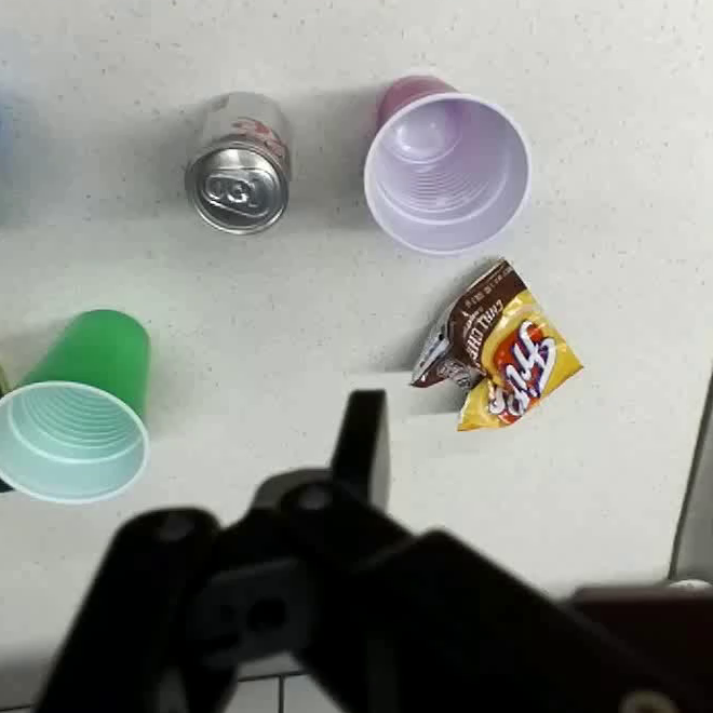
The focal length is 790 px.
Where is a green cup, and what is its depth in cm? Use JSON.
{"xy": [63, 432], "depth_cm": 50.9}
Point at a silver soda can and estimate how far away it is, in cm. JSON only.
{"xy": [241, 165], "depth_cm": 42.3}
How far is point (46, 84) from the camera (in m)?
0.488
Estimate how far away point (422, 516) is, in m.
0.718
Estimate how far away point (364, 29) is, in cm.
49.8
